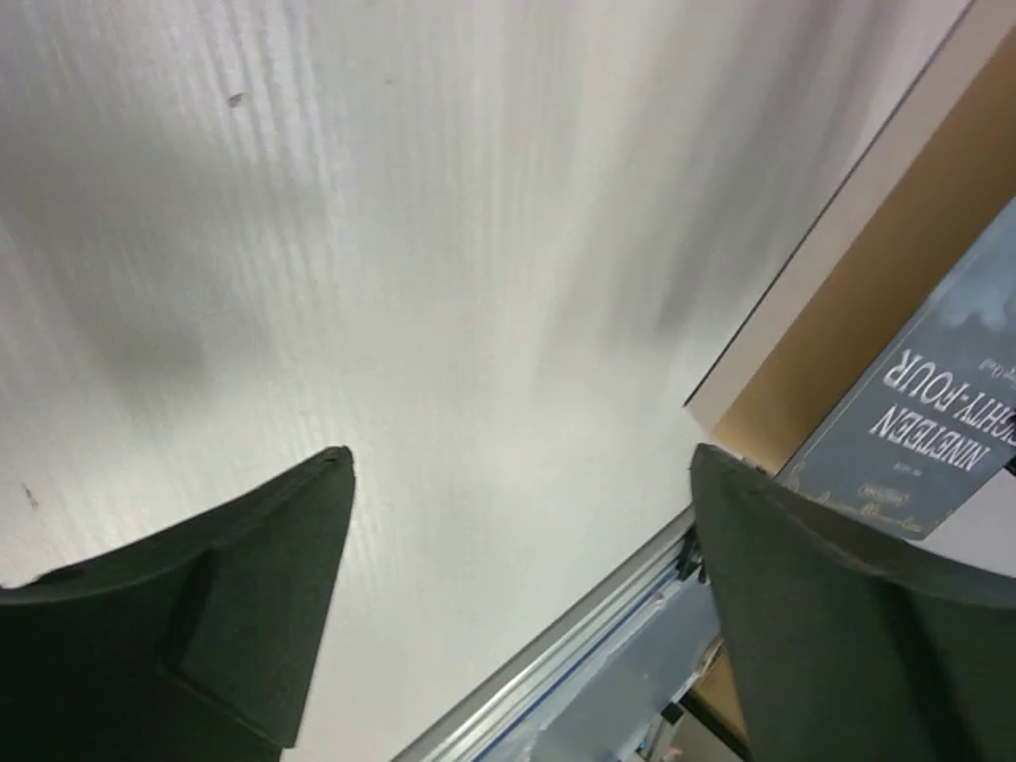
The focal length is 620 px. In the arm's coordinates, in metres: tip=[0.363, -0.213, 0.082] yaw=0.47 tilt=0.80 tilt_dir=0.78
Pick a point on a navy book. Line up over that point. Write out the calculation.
Navy book: pixel (923, 429)
Spot straight below the gripper: (367, 352)
Offset right in the image: about 0.164 m
Offset up in the image: about -0.056 m
Image right, in the arm's axes = (cos(yaw), sin(yaw)) = (cos(0.47), sin(0.47)) = (0.892, 0.453)
Image up, in the arm's axes = (-sin(yaw), cos(yaw)) = (-0.453, 0.892)
Move = offset right * image right + offset up * image up = 0.164 * (0.892, 0.453) + (-0.056) * (-0.453, 0.892) = (0.172, 0.024) m
Goal = tip + move = (0.363, -0.213) + (0.172, 0.024) = (0.535, -0.189) m
Length of the move = sqrt(0.172^2 + 0.024^2) = 0.174 m
Lined up to begin with (within 0.02 m)? 0.174 >= 0.02, so no
